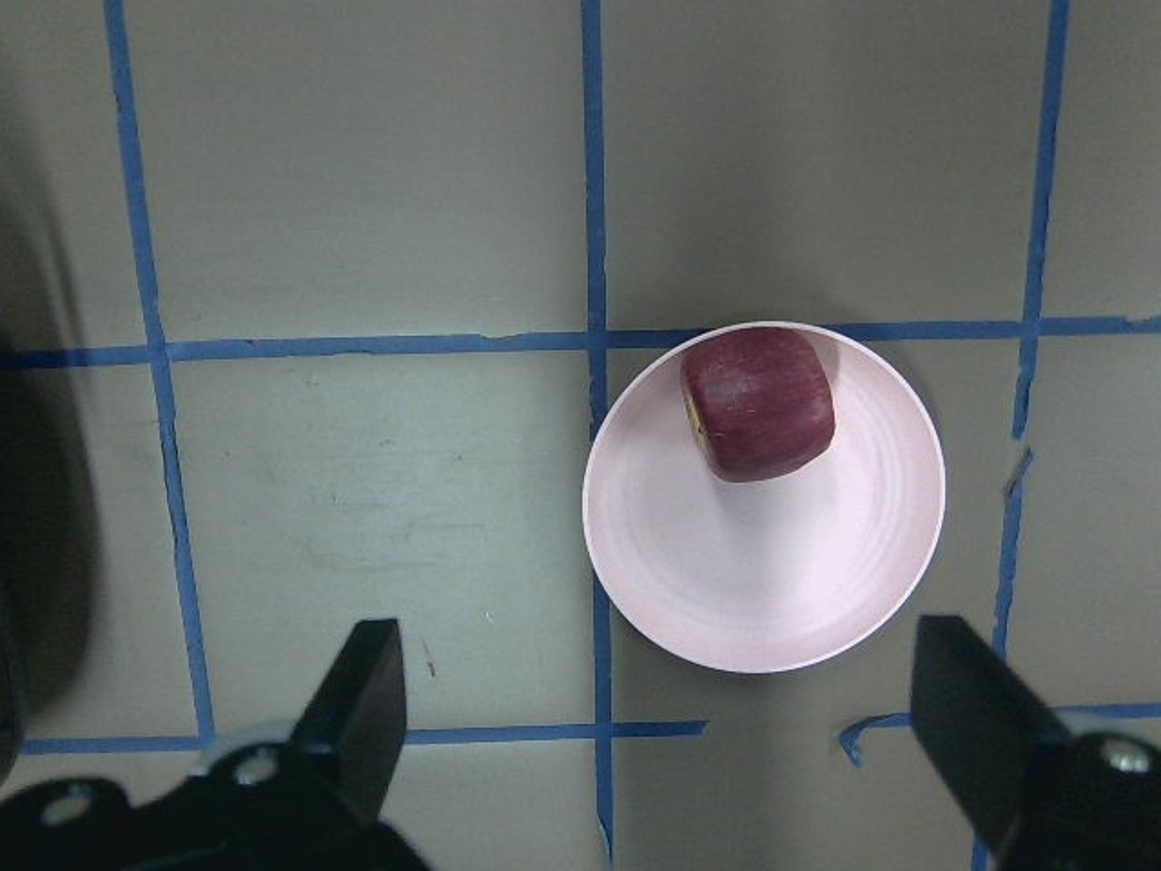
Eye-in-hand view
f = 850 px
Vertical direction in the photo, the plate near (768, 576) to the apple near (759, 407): up.
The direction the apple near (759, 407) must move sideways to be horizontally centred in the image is left.
